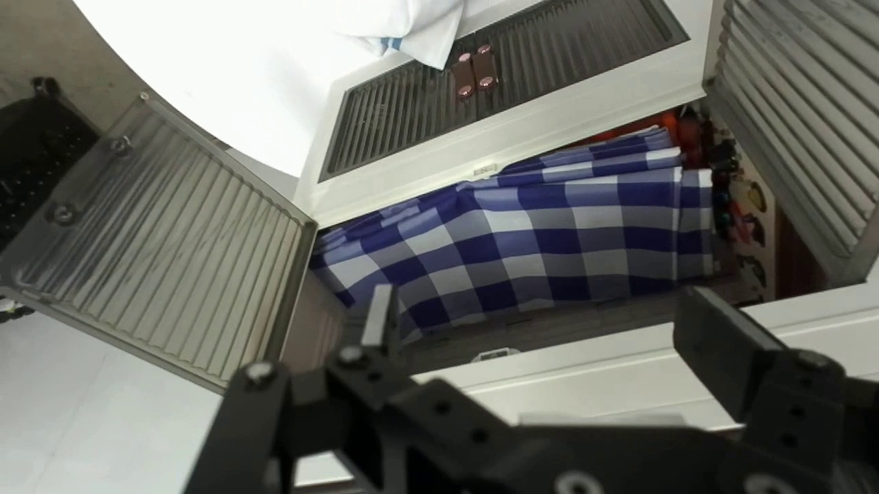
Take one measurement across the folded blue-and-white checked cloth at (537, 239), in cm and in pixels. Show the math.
True span ≈ 38.3 cm
Edges: (332, 291), (711, 197)
Span in pixels = √((711 - 332)² + (291 - 197)²) = 390 px
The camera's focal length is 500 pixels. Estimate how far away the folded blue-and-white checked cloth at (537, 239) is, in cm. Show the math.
Distance from the camera = focal length · true span / span in pixels = 500 · 38.3 / 390 = 49.1 cm
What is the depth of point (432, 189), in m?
0.475
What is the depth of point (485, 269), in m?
0.569
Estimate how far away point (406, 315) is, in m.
0.612
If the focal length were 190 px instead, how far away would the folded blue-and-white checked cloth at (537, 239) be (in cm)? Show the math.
Distance from the camera = focal length · true span / span in pixels = 190 · 38.3 / 390 = 18.7 cm
